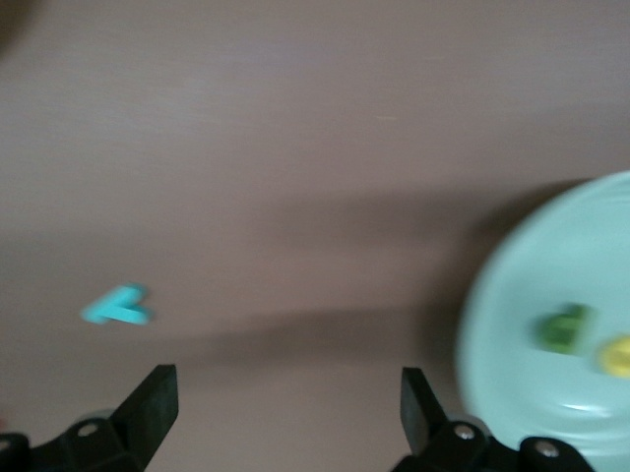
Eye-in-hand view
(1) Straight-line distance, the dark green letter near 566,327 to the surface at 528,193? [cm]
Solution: 8.6 centimetres.
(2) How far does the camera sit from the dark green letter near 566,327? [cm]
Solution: 22.9 centimetres.
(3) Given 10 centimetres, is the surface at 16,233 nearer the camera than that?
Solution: No.
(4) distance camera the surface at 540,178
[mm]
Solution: 219 millimetres.
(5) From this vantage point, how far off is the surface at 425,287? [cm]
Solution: 23.2 centimetres.
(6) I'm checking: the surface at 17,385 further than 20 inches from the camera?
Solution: No.
